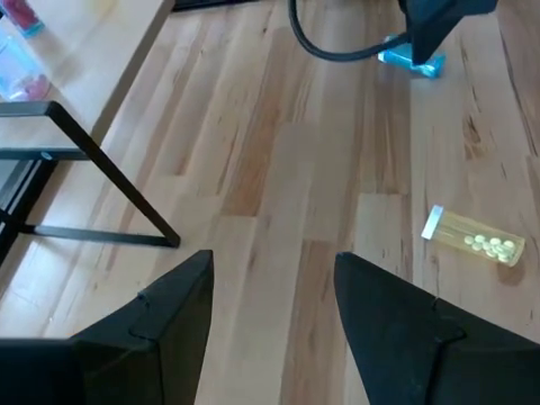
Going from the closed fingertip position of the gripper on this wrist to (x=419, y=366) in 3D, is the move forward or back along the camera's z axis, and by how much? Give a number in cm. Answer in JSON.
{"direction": "back", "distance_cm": 4.4}

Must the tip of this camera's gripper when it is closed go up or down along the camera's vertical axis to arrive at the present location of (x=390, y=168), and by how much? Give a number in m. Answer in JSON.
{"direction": "up", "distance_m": 0.051}

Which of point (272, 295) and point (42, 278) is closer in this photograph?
point (272, 295)

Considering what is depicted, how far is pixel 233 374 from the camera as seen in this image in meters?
0.269

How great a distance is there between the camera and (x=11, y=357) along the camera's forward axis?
0.106 ft

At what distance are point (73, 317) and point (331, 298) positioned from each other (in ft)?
0.759

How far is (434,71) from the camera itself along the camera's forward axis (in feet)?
1.235

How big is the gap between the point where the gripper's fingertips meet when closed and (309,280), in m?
0.193

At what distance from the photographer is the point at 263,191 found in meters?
0.351

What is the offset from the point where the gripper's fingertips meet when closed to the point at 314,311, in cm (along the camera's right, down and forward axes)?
(3.0, 6.4, 17.2)

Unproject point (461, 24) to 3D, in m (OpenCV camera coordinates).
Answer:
(0.212, -0.198, 0.416)

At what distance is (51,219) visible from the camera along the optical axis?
0.391 meters

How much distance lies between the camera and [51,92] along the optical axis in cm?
25.8

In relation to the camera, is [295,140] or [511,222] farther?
[295,140]

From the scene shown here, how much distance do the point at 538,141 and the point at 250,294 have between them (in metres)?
0.275

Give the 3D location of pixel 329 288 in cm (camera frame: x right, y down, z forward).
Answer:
(4.6, 6.8, 28.9)

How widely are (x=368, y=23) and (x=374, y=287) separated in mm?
450

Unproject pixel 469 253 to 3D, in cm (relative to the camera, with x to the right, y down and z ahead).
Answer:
(15.0, 3.9, 28.2)

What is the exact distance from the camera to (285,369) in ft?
0.866

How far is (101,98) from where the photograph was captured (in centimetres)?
24.0

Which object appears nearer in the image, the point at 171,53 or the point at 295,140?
the point at 295,140

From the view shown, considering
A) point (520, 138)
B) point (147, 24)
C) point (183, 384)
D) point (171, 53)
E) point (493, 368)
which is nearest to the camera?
point (493, 368)

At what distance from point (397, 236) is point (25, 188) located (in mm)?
400

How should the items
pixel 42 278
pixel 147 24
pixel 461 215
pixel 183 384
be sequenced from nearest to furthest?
pixel 183 384, pixel 147 24, pixel 461 215, pixel 42 278

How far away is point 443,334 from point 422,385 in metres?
0.011

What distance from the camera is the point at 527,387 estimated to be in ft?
0.149

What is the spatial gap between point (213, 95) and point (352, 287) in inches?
15.49
